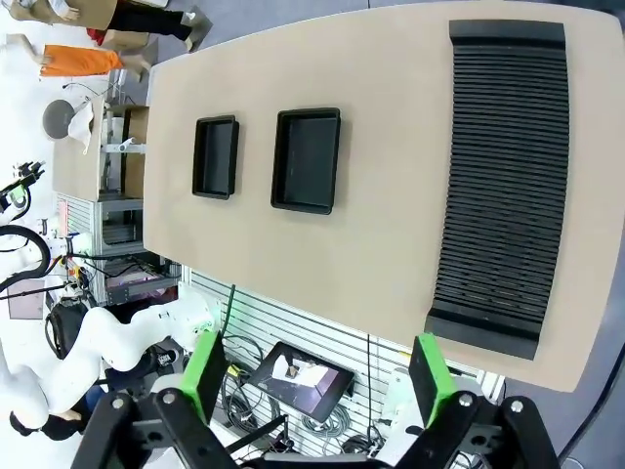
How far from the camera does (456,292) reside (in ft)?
1.631

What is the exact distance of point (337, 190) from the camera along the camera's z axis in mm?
626

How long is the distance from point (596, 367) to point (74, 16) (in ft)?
10.312

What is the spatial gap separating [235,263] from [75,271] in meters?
1.634

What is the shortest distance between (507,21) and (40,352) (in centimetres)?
355.4

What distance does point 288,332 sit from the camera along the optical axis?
3.022 feet

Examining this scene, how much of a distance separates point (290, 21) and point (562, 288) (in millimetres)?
1844

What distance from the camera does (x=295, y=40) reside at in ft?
2.092

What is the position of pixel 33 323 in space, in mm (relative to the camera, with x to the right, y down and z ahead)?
(-2465, 710, 2317)

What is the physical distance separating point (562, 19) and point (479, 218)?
356mm

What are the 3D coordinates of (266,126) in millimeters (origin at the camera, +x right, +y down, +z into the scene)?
(-99, -247, 705)

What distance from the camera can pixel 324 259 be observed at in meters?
0.658

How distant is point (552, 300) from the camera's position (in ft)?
1.405

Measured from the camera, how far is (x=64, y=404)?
69.4 cm

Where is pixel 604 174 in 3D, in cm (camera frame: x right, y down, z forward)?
(41.1, -9.7, 36.2)

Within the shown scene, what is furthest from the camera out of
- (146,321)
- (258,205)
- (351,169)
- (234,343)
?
(234,343)

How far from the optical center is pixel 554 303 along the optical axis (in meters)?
0.426

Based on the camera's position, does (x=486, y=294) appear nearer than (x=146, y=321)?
Yes

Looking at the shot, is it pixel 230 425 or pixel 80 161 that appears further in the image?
pixel 80 161

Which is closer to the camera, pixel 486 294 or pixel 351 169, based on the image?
pixel 486 294

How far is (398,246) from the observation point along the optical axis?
0.569 m

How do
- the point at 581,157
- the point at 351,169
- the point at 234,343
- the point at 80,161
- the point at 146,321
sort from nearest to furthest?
1. the point at 581,157
2. the point at 351,169
3. the point at 146,321
4. the point at 234,343
5. the point at 80,161

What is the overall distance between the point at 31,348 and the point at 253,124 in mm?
3041
